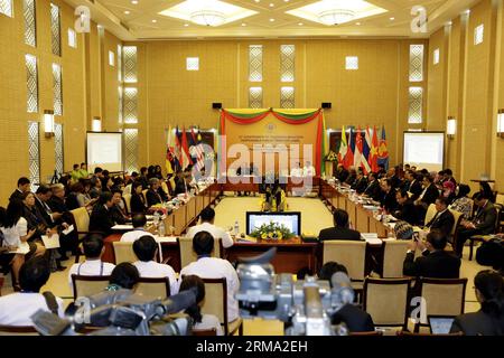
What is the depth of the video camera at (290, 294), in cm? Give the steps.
Edges: (239, 259), (352, 301)
Actual size: about 35.8 cm
Size in pixels = sqrt((352 - 239)^2 + (301 - 259)^2) = 121 px
Focal length: about 500 px
Distance = focal length * actual size / size in pixels = 500 * 35.8 / 121 = 147.9 cm
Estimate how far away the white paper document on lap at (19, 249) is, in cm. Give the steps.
Edges: (9, 251), (30, 248)
Actual size: about 23.5 cm
Size in pixels = sqrt((30 - 9)^2 + (251 - 248)^2) = 21 px
Distance = focal length * actual size / size in pixels = 500 * 23.5 / 21 = 559.5 cm
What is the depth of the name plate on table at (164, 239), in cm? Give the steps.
Edges: (155, 238), (177, 239)
Actual size: about 24.8 cm
Size in pixels = sqrt((177 - 155)^2 + (239 - 238)^2) = 22 px
Distance = focal length * actual size / size in pixels = 500 * 24.8 / 22 = 563.6 cm
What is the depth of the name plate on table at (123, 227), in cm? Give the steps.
Edges: (111, 227), (133, 227)
Actual size: about 26.5 cm
Size in pixels = 133 - 111 = 22 px
Distance = focal length * actual size / size in pixels = 500 * 26.5 / 22 = 602.3 cm
